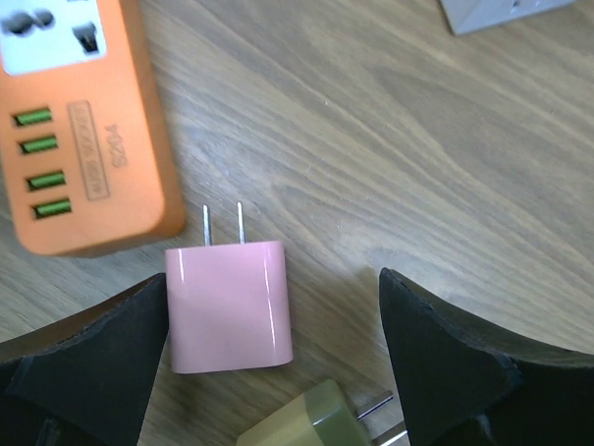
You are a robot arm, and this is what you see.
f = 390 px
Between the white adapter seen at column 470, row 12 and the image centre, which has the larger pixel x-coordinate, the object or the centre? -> the object
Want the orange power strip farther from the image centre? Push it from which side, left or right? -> right
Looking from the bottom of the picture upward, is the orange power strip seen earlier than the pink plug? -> no
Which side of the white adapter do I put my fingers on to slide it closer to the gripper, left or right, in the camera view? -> right
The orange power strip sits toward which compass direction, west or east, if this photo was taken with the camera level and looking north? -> west
